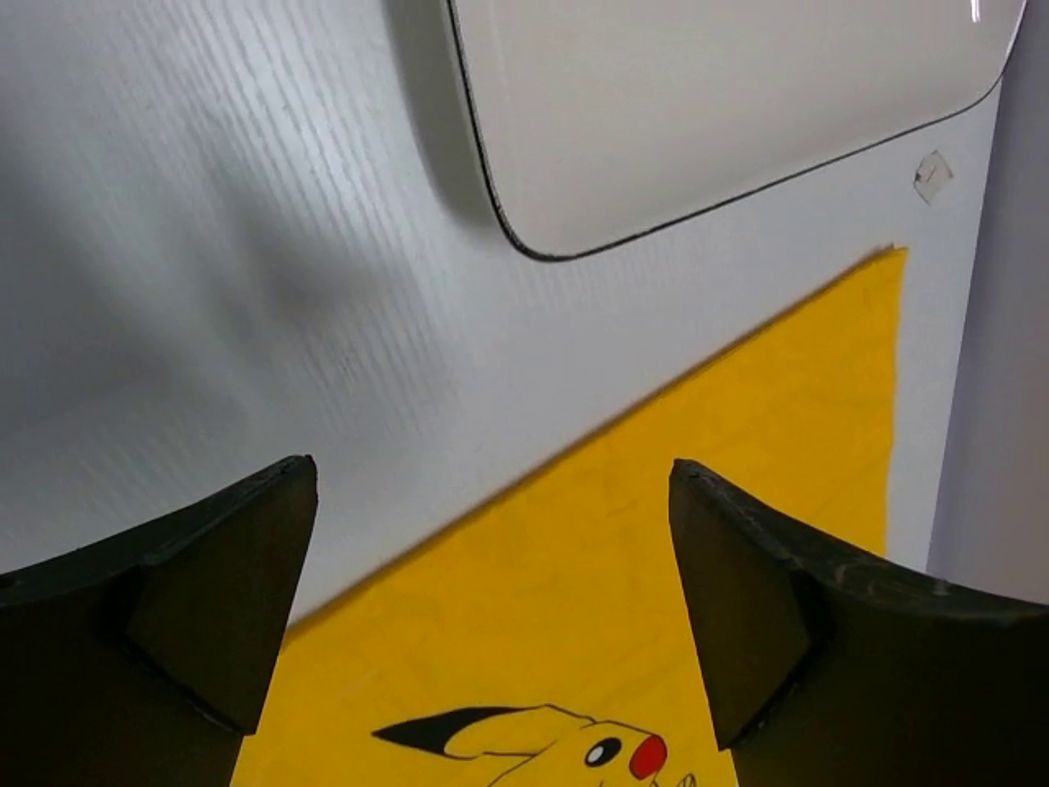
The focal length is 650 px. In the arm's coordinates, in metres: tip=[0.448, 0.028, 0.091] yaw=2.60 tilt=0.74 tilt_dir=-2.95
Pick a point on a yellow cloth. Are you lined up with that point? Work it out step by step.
Yellow cloth: pixel (544, 602)
Where the gripper would land if lowered vertically: (367, 373)
Gap right in the picture ≈ 0.070 m
Gap up in the picture ≈ -0.125 m
Picture right, in the arm's axes = (cos(yaw), sin(yaw)) = (cos(2.60), sin(2.60)) = (-0.857, 0.516)
Picture up, in the arm's axes = (-sin(yaw), cos(yaw)) = (-0.516, -0.857)
Move = gap right × picture right + gap up × picture up = 0.070 × (-0.857, 0.516) + (-0.125) × (-0.516, -0.857) = (0.005, 0.143) m
Goal = tip + move = (0.448, 0.028) + (0.005, 0.143) = (0.453, 0.171) m
Distance to move = √(0.005² + 0.143²) = 0.143 m
Lined up (within 0.02 m)? 0.143 ≥ 0.02, so no
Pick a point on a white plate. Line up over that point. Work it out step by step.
White plate: pixel (628, 115)
Where the gripper would land if lowered vertically: (367, 373)
Gap right in the picture ≈ 0.084 m
Gap up in the picture ≈ 0.075 m
Picture right, in the arm's axes = (cos(yaw), sin(yaw)) = (cos(2.60), sin(2.60)) = (-0.857, 0.516)
Picture up, in the arm's axes = (-sin(yaw), cos(yaw)) = (-0.516, -0.857)
Move = gap right × picture right + gap up × picture up = 0.084 × (-0.857, 0.516) + 0.075 × (-0.516, -0.857) = (-0.111, -0.021) m
Goal = tip + move = (0.448, 0.028) + (-0.111, -0.021) = (0.337, 0.007) m
Distance to move = √((-0.111)² + (-0.021)²) = 0.113 m
Lined up before the move (within 0.02 m)? 0.113 ≥ 0.02, so no
